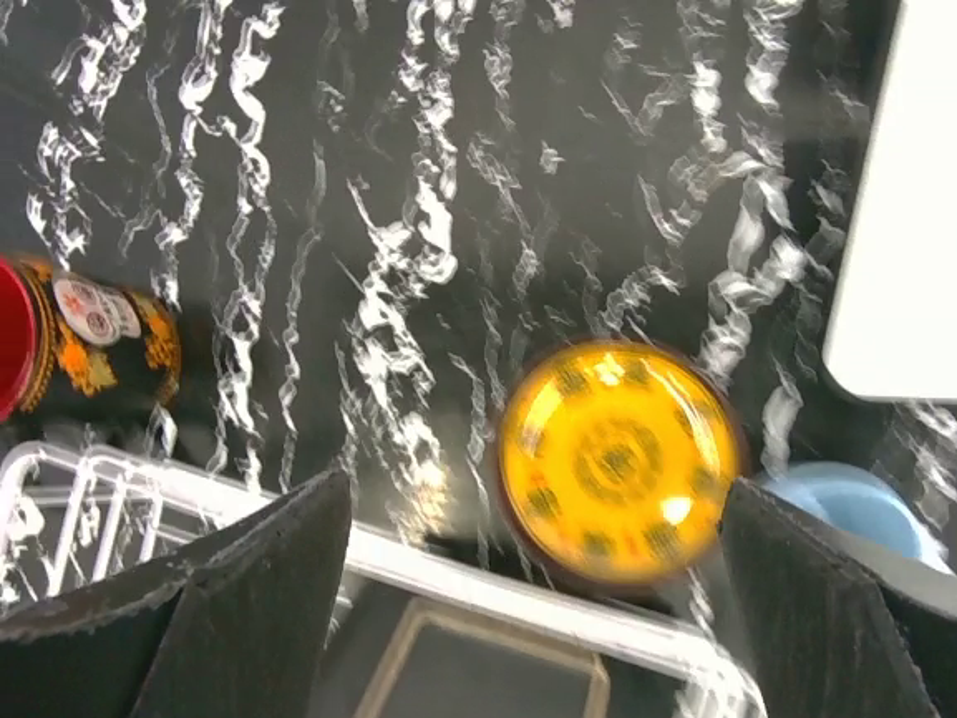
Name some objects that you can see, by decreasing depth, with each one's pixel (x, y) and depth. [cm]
yellow patterned bowl: [617, 461]; 39.8 cm
light blue cup: [853, 499]; 28.5 cm

